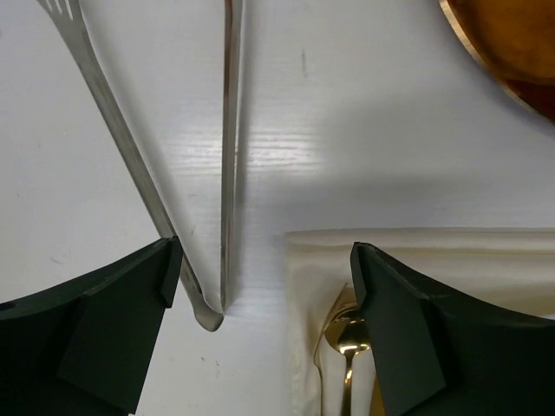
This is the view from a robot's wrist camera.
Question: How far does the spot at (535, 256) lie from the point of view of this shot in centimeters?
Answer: 19.9 cm.

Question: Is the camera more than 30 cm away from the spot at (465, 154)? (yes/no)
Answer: No.

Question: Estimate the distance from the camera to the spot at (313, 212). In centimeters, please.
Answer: 22.2 cm.

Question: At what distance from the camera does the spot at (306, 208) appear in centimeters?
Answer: 22.2 cm.

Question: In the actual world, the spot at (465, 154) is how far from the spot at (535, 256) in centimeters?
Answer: 7.3 cm.

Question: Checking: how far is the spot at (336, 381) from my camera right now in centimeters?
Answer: 23.3 cm.

